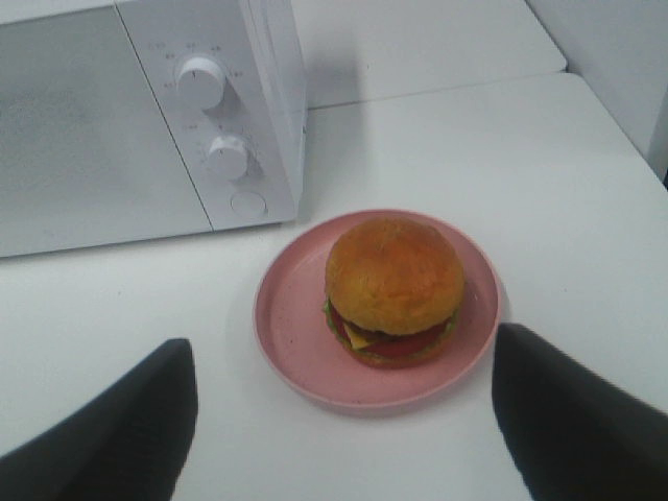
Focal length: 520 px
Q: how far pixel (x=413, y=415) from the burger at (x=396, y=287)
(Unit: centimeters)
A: approx. 10.8 cm
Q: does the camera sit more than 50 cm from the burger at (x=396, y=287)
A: no
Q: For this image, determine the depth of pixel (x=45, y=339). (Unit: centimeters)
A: approx. 49.9 cm
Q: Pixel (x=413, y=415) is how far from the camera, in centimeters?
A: approx. 39.4 cm
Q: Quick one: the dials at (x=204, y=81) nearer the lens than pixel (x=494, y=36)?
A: yes
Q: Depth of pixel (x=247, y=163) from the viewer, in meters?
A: approx. 0.476 m
